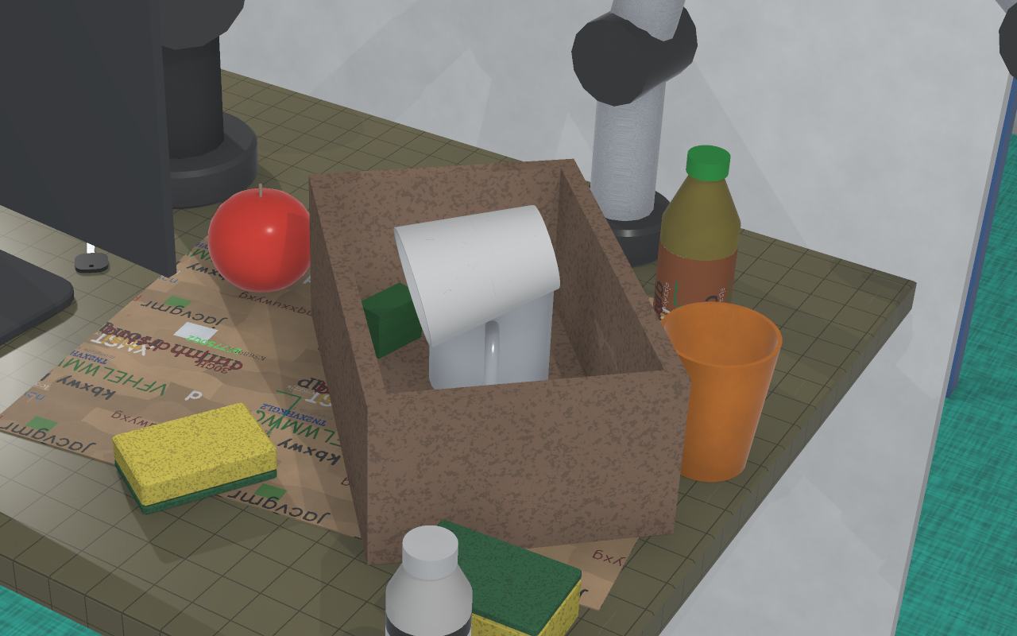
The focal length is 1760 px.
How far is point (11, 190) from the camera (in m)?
1.200
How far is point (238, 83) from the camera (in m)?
1.695
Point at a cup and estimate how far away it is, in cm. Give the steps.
Position in the image: (722, 387)
Edges: (718, 302), (739, 473)
Apparent size = √((739 - 718)² + (473 - 302)²) = 172 px
True size ≈ 11.7 cm
Distance = focal length × true size / apparent size = 1760 × 11.7 / 172 = 119.7 cm
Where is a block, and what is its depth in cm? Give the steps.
Position in the image: (392, 319)
Edges: (382, 291), (400, 346)
Apparent size = √((400 - 382)² + (346 - 291)²) = 58 px
True size ≈ 4.3 cm
Distance = focal length × true size / apparent size = 1760 × 4.3 / 58 = 130.5 cm
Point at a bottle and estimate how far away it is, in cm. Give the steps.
Position in the image: (429, 587)
Edges: (389, 580), (467, 580)
Apparent size = 467 - 389 = 78 px
True size ≈ 4.2 cm
Distance = focal length × true size / apparent size = 1760 × 4.2 / 78 = 94.8 cm
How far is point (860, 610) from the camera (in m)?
1.780
